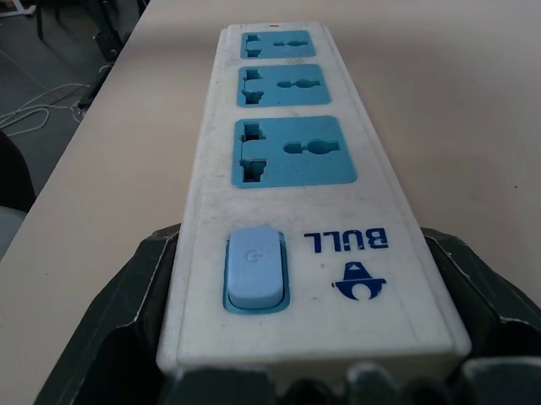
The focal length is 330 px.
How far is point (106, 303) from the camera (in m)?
0.061
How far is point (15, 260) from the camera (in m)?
0.117
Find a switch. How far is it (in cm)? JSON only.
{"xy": [253, 269], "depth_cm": 6.5}
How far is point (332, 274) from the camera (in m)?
0.065
